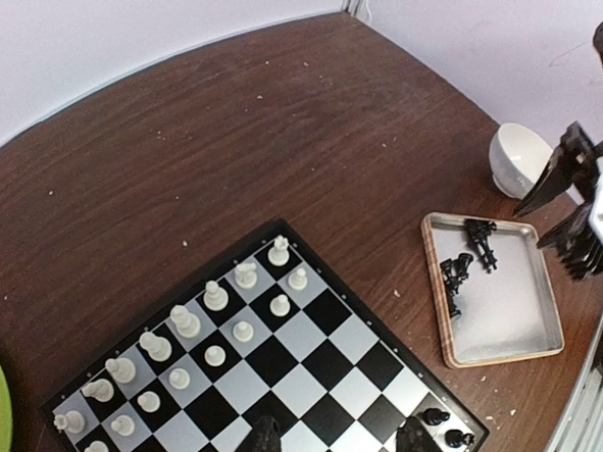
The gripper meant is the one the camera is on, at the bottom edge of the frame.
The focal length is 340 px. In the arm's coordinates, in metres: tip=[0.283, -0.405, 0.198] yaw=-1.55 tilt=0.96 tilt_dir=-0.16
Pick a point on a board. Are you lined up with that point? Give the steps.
Board: pixel (322, 367)
Where the gripper would land if lowered vertically: (281, 430)
Gap right in the image ≈ 0.029 m
Gap up in the image ≈ 0.052 m
Image right, in the arm's axes = (cos(yaw), sin(yaw)) = (cos(-1.55), sin(-1.55)) = (0.021, -1.000)
Image up, in the arm's axes = (-sin(yaw), cos(yaw)) = (1.000, 0.021)
Move = gap right × image right + gap up × image up = 0.029 × (0.021, -1.000) + 0.052 × (1.000, 0.021) = (0.053, -0.028) m
Target = tip + move = (0.283, -0.405) + (0.053, -0.028) = (0.336, -0.433) m
Length of the move = √(0.053² + (-0.028)²) = 0.060 m
Lined up (within 0.02 m)? 0.060 ≥ 0.02, so no
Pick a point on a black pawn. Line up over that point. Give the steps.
Black pawn: pixel (434, 415)
Where the gripper would land if lowered vertically: (281, 430)
Gap right in the image ≈ 0.123 m
Gap up in the image ≈ 0.011 m
Image right, in the arm's axes = (cos(yaw), sin(yaw)) = (cos(-1.55), sin(-1.55)) = (0.021, -1.000)
Image up, in the arm's axes = (-sin(yaw), cos(yaw)) = (1.000, 0.021)
Move = gap right × image right + gap up × image up = 0.123 × (0.021, -1.000) + 0.011 × (1.000, 0.021) = (0.014, -0.123) m
Target = tip + move = (0.283, -0.405) + (0.014, -0.123) = (0.297, -0.528) m
Length of the move = √(0.014² + (-0.123)²) = 0.124 m
Already lined up (within 0.02 m)? 0.124 ≥ 0.02, so no
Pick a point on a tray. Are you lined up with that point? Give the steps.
Tray: pixel (508, 321)
Where the gripper would land if lowered vertically: (281, 430)
Gap right in the image ≈ 0.240 m
Gap up in the image ≈ 0.107 m
Image right, in the arm's axes = (cos(yaw), sin(yaw)) = (cos(-1.55), sin(-1.55)) = (0.021, -1.000)
Image up, in the arm's axes = (-sin(yaw), cos(yaw)) = (1.000, 0.021)
Move = gap right × image right + gap up × image up = 0.240 × (0.021, -1.000) + 0.107 × (1.000, 0.021) = (0.112, -0.238) m
Target = tip + move = (0.283, -0.405) + (0.112, -0.238) = (0.395, -0.643) m
Length of the move = √(0.112² + (-0.238)²) = 0.263 m
Lined up (within 0.02 m)? 0.263 ≥ 0.02, so no
